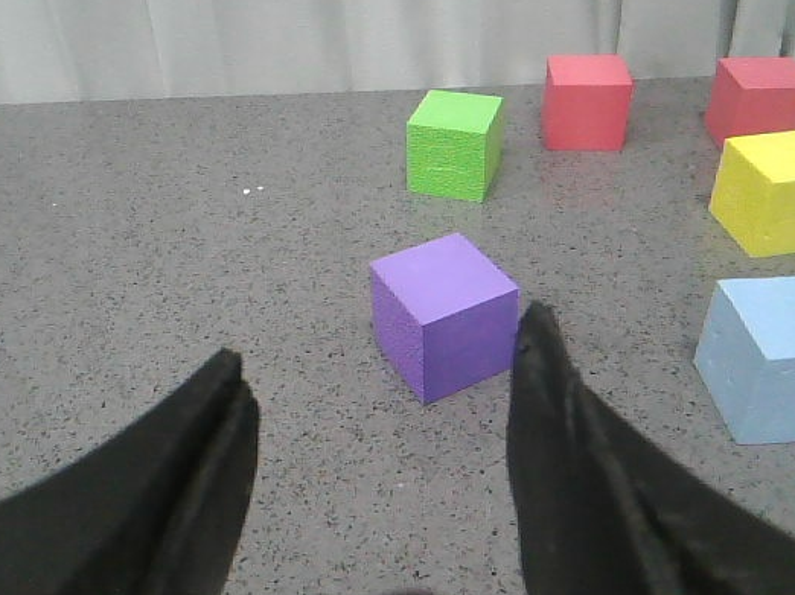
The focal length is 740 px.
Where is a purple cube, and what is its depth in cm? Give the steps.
Location: (446, 306)
Opposite edges: (422, 245), (472, 383)
Size in pixels = sqrt((472 - 422)^2 + (383 - 245)^2) = 147 px
True size: about 8.2 cm
Distance from the camera = focal length * true size / size in pixels = 740 * 8.2 / 147 = 41.3 cm
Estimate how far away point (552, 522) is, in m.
0.101
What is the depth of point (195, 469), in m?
0.090
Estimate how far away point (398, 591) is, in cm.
32.3
